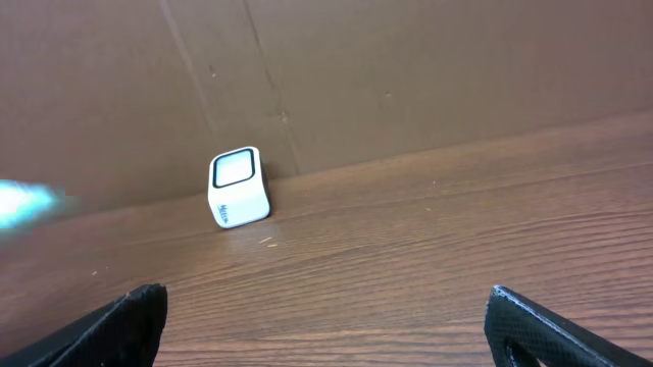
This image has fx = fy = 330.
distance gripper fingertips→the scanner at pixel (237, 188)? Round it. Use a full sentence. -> The gap between the jaw tips and the scanner at pixel (237, 188) is about 44 centimeters.
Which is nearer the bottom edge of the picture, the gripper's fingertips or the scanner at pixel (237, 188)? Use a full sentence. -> The gripper's fingertips are nearer the bottom of the picture than the scanner at pixel (237, 188).
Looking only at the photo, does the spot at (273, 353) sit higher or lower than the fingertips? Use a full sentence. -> The spot at (273, 353) is lower in the photo.
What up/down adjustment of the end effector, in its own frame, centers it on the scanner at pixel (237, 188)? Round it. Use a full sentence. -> The up/down move of the end effector in its own frame that lines it up with the scanner at pixel (237, 188) is 15 centimeters down.
